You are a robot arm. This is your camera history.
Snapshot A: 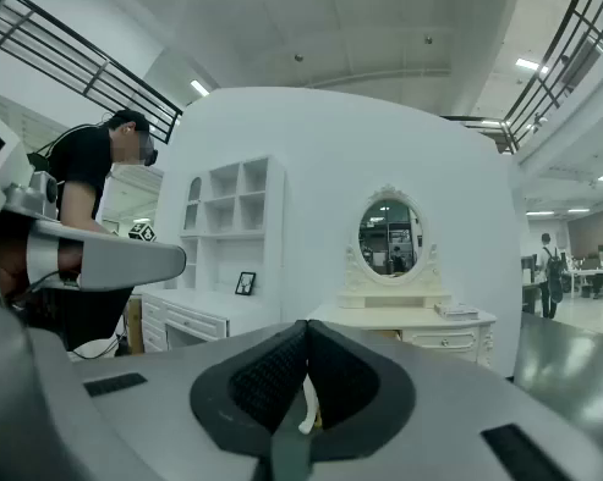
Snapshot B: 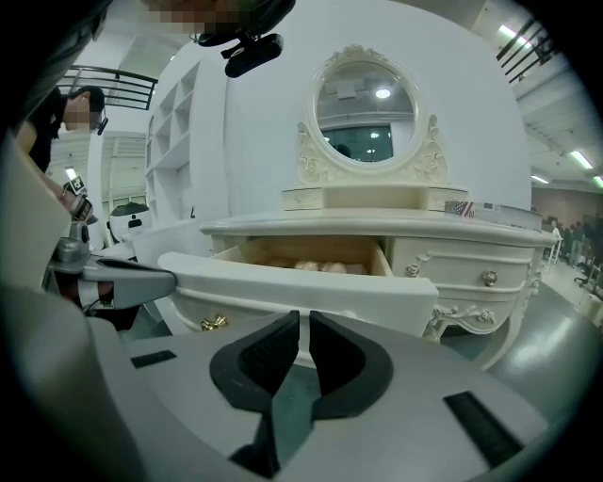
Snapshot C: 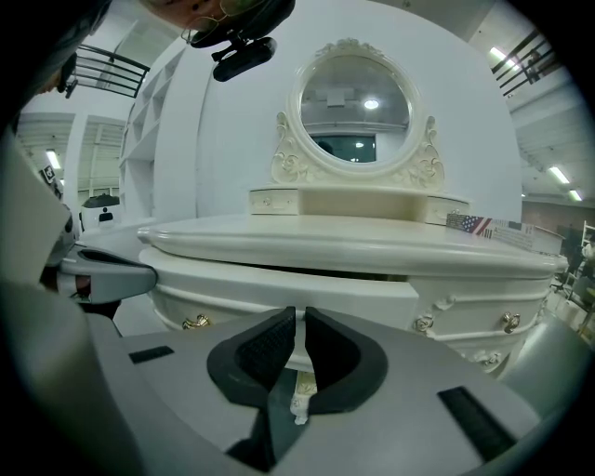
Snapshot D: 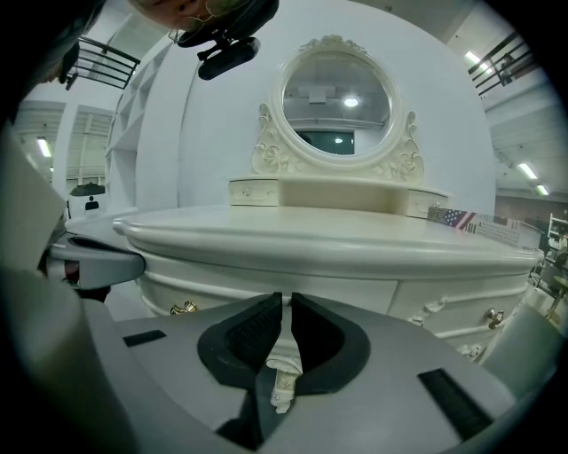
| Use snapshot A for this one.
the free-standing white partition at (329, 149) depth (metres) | 1.40 |
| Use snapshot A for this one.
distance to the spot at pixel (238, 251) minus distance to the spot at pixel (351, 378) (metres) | 1.50 |
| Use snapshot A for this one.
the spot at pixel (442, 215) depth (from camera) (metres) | 1.07 |
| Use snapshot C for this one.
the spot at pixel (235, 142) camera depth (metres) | 0.54 |
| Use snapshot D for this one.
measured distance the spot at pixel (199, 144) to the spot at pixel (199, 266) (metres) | 0.71 |
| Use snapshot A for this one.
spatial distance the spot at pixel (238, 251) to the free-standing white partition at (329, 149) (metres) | 1.18 |
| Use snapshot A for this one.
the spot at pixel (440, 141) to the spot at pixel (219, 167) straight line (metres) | 1.86 |
